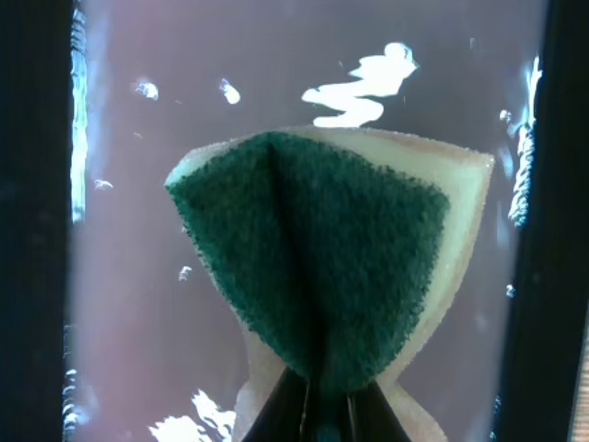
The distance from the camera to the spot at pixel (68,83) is 16.2 centimetres.
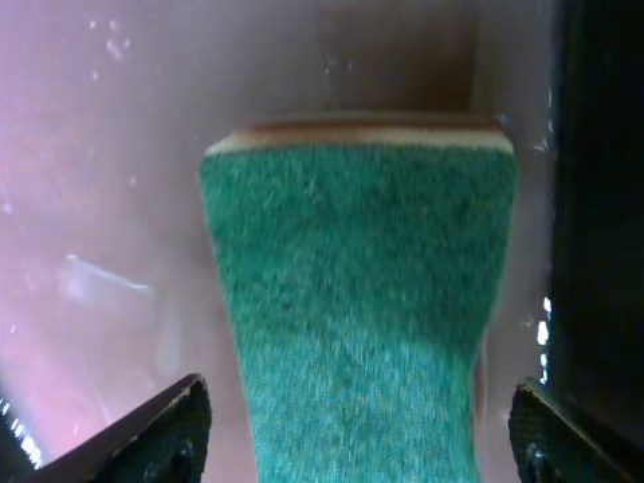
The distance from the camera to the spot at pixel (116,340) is 13.5 centimetres.
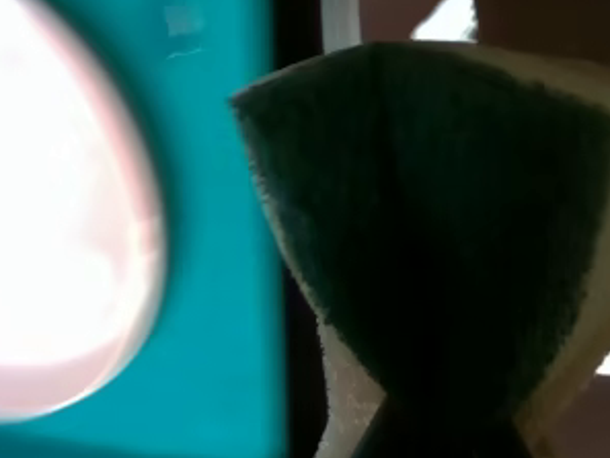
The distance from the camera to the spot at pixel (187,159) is 23.9 centimetres.
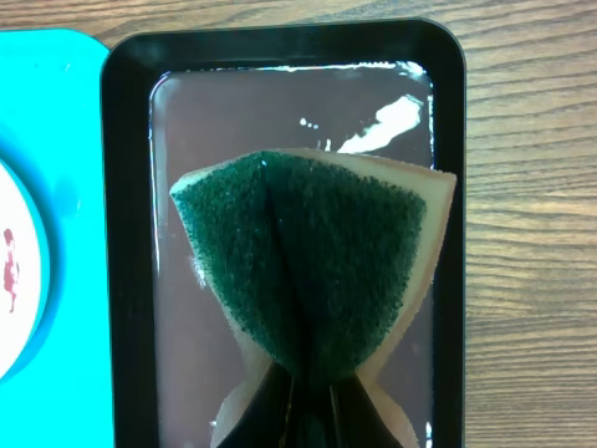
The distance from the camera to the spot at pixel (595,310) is 22.8 centimetres.
